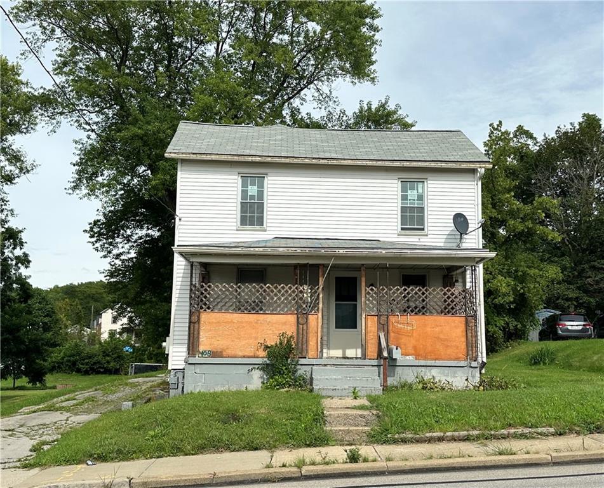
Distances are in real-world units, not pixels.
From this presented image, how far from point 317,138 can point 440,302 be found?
284 inches

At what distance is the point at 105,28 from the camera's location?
1108 inches

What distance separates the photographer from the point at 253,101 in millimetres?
26188

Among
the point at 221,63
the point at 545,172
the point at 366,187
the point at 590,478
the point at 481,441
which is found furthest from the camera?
the point at 545,172

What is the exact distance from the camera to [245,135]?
17.2m

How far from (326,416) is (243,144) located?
9.45 m

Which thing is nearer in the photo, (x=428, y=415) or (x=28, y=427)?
(x=428, y=415)

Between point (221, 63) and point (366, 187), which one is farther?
point (221, 63)

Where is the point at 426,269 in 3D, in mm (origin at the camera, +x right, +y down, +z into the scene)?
(3417, 706, 14906)

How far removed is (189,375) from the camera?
12039 mm

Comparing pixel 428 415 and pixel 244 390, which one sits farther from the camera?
pixel 244 390

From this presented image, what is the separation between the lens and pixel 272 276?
48.9 ft

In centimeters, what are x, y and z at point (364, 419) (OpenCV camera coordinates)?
(104, 290, 898)

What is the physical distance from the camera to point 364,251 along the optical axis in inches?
489

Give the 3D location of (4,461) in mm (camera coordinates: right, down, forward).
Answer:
(-4898, 3577, 8930)

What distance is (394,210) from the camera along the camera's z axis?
15.4 m

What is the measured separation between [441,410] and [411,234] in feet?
22.8

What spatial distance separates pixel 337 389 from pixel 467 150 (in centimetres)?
855

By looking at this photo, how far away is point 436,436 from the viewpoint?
8328mm

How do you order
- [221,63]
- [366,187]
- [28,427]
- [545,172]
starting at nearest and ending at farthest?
[28,427] < [366,187] < [221,63] < [545,172]

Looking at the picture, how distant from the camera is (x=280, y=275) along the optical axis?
14.9m

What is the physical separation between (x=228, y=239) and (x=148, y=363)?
62.9 ft

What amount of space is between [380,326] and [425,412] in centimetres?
361
